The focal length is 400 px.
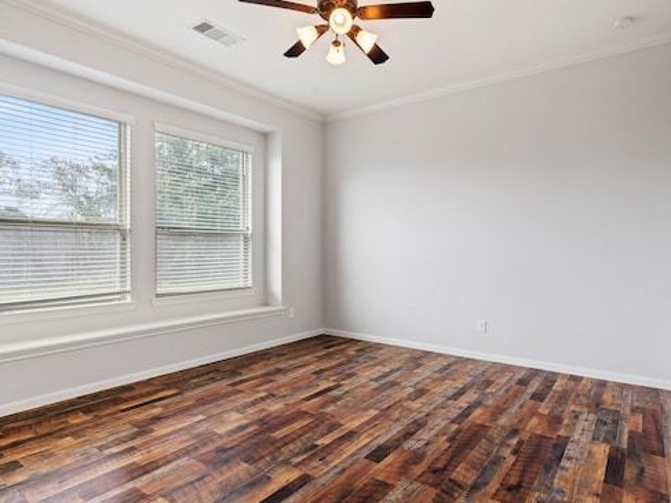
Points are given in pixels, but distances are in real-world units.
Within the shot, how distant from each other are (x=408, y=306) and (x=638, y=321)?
7.50 feet

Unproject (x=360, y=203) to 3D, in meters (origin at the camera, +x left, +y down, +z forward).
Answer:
(-0.34, -0.63, 5.15)

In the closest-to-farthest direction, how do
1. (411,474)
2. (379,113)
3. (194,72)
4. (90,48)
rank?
(411,474), (90,48), (194,72), (379,113)

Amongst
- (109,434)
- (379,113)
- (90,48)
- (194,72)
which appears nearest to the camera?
(109,434)

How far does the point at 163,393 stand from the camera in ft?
11.2

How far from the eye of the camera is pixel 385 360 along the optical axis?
419 centimetres

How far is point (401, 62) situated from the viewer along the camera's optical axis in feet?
12.3

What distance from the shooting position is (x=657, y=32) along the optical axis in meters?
2.96

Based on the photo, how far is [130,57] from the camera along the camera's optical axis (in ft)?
11.9

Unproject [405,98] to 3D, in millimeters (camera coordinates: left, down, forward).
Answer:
(-850, -1817, 4629)

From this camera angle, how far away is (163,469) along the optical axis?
2258mm

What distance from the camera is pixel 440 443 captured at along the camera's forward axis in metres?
2.40

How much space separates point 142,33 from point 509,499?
4.16 m

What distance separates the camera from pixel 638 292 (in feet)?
10.4

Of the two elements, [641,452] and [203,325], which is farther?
[203,325]

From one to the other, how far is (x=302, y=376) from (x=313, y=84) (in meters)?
3.05

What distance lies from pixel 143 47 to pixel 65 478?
3.29 meters

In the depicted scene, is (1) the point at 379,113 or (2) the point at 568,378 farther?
(1) the point at 379,113

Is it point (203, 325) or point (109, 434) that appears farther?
point (203, 325)

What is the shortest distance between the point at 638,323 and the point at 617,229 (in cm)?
82

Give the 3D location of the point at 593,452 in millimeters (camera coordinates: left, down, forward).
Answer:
(-1499, 1166, 2188)

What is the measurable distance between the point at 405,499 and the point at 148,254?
129 inches

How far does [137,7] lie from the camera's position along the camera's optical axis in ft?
10.0
